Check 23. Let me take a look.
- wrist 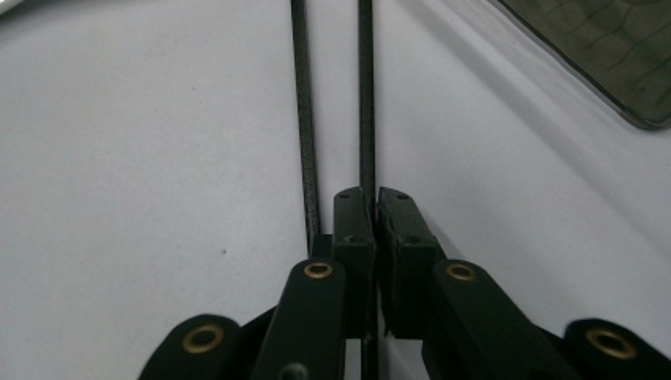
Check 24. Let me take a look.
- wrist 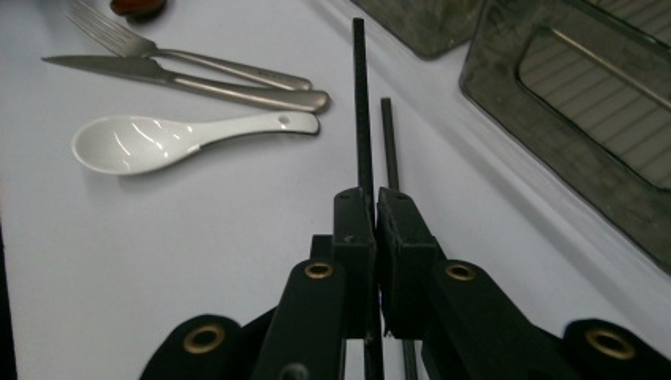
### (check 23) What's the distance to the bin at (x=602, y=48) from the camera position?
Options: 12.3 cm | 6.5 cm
12.3 cm

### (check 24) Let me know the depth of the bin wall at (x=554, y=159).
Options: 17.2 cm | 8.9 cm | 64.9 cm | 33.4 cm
17.2 cm

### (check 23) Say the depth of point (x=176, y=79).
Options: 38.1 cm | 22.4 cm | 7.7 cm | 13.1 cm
13.1 cm

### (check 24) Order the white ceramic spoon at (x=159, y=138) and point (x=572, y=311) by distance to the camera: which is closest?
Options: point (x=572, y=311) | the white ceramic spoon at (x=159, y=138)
point (x=572, y=311)

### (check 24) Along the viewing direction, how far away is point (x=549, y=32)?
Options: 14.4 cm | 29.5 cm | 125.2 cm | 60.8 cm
14.4 cm

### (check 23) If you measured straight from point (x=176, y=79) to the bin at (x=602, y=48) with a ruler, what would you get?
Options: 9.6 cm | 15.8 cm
15.8 cm

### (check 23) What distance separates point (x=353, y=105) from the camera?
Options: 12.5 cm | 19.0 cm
12.5 cm

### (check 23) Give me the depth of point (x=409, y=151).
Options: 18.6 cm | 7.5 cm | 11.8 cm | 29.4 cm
11.8 cm

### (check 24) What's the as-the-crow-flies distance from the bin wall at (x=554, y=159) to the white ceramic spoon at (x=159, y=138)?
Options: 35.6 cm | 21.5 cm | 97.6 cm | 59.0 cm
21.5 cm

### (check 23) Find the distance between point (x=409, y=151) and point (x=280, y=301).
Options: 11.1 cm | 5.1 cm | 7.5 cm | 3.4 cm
7.5 cm

